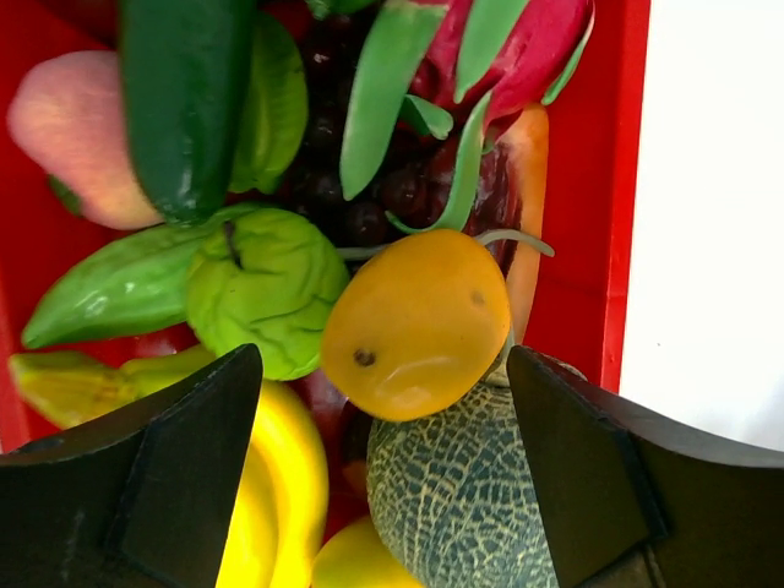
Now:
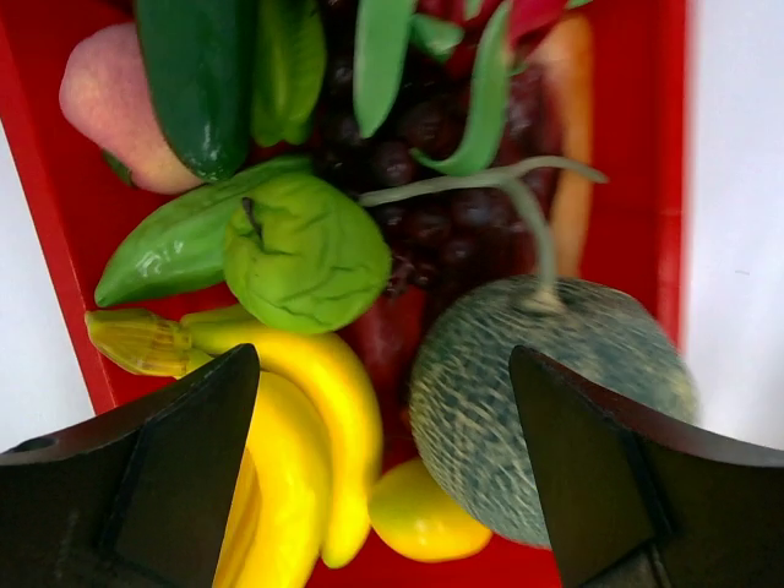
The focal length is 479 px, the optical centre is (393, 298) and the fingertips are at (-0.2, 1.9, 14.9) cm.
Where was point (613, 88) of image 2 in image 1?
[565, 175]
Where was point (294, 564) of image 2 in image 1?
out of view
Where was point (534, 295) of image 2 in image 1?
[497, 367]
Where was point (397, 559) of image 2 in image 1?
out of view
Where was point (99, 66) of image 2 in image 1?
[65, 93]
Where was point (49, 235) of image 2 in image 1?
out of view
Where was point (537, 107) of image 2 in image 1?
[498, 183]
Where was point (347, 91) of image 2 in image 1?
[330, 151]
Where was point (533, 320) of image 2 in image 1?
[495, 393]
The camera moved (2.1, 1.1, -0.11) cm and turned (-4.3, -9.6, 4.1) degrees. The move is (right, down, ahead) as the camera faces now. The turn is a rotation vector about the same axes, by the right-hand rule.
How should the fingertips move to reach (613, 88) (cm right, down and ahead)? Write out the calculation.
In image 1: (565, 175)
Lens distortion: small
Corrected for the turn = (565, 175) rotated by (4.3, 9.6, -4.1) degrees = (656, 108)
Shift in x = 656 - 613 = 43 px
Pixels from centre = 656 - 393 = 263 px
Depth = (focal length · move right - pixels from centre · move ahead) / shift = (479 · 2.1 - 263 · (-0.11)) / 43 = (1005.9 - (-28.93)) / 43 = 1034.83 / 43 = 24.1 cm
Right of the camera = (x - centre x) · depth / focal length = (613 - 393) · 24.1 / 479 = 11.1 cm
Down from the camera = (y - centre y) · depth / focal length = (88 - 298) · 24.1 / 479 = -10.6 cm
From the fingertips = (right, down, depth) - fingertips = (11.1, -10.6, 24.1) - (-0.2, 1.9, 14.9) = (11.3, -12.5, 9.2) cm
Would the fingertips close on that exact spot? no
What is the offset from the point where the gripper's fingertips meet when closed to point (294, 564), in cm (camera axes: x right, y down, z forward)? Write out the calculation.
In image 1: out of view, so can't triangulate
Estimated depth ≈ 21.9 cm
Right of the camera ≈ -4.6 cm
Down from the camera ≈ 12.3 cm
From the fingertips = (right, down, depth) - fingertips = (-4.6, 12.3, 21.9) - (-0.2, 1.9, 14.9) = (-4.4, 10.4, 7.0) cm
Would the fingertips close on that exact spot? no
